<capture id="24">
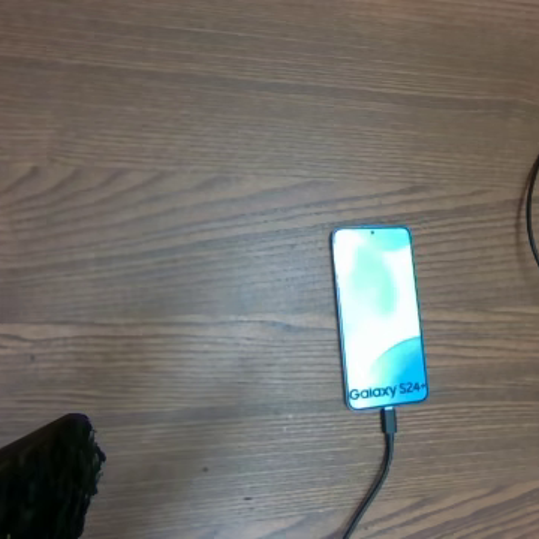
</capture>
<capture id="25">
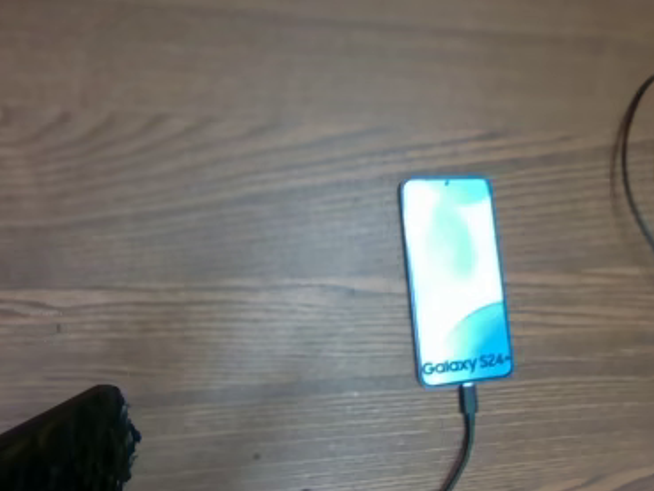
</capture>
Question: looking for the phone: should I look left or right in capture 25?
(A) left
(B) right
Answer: B

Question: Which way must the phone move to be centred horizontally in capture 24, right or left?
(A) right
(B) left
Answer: B

